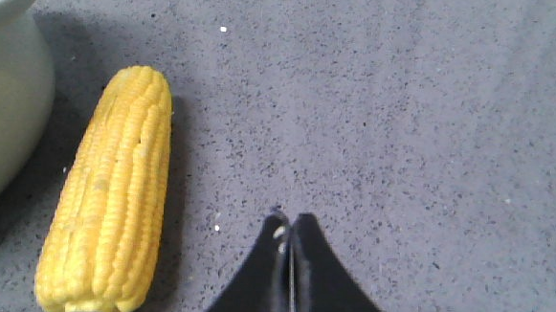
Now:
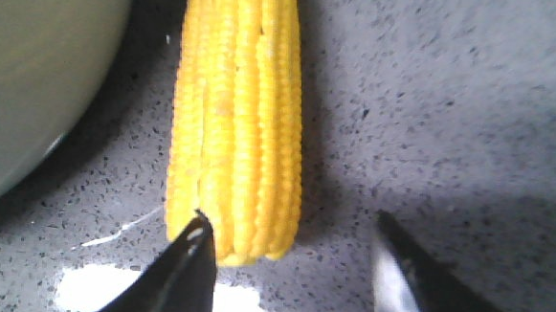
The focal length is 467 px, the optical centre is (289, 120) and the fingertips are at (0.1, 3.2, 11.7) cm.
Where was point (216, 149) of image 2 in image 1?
[90, 212]
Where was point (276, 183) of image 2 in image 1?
[135, 239]
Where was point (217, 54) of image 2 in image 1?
[103, 152]
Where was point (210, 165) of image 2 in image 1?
[82, 222]
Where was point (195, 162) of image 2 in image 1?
[71, 221]
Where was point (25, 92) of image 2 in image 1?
out of view
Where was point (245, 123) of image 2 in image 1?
[116, 195]
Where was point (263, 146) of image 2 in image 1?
[128, 213]
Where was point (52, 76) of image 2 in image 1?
out of view
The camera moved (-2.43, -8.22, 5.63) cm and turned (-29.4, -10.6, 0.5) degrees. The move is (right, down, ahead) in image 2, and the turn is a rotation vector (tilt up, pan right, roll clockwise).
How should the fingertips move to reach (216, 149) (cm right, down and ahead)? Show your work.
Same point in image 1: (90, 212)
Lens distortion: small
With the camera's turn undone = (90, 212) rotated by (29.4, 10.6, -0.5) degrees = (182, -32)
Shift in y = -32 - 149 = -181 px
Pixels from centre = -32 - 120 = -152 px
Depth = (focal length · move down - pixels from centre · move ahead) / shift = (467 · (-8.22) - (-152) · 5.63) / (-181) = (-3838.74 - (-855.76)) / (-181) = -2982.98 / (-181) = 16.5 cm
Right of the camera = (x - centre x) · depth / focal length = (216 - 289) · 16.5 / 467 = -2.6 cm
Down from the camera = (y - centre y) · depth / focal length = (149 - 120) · 16.5 / 467 = 1.0 cm
From the fingertips = (right, down, depth) - fingertips = (-2.6, 1.0, 16.5) - (0.1, 3.2, 11.7) = (-2.7, -2.2, 4.8) cm
Would closing now pinch that exact spot? no
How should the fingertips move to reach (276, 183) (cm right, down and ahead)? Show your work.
Same point in image 1: (135, 239)
Lens distortion: small
With the camera's turn undone = (135, 239) rotated by (29.4, 10.6, -0.5) degrees = (228, -6)
Shift in y = -6 - 183 = -189 px
Pixels from centre = -6 - 120 = -126 px
Depth = (focal length · move down - pixels from centre · move ahead) / shift = (467 · (-8.22) - (-126) · 5.63) / (-189) = (-3838.74 - (-709.38)) / (-189) = -3129.36 / (-189) = 16.6 cm
Right of the camera = (x - centre x) · depth / focal length = (276 - 289) · 16.6 / 467 = -0.5 cm
Down from the camera = (y - centre y) · depth / focal length = (183 - 120) · 16.6 / 467 = 2.2 cm
From the fingertips = (right, down, depth) - fingertips = (-0.5, 2.2, 16.6) - (0.1, 3.2, 11.7) = (-0.6, -1.0, 4.9) cm
Would closing now pinch that exact spot? no
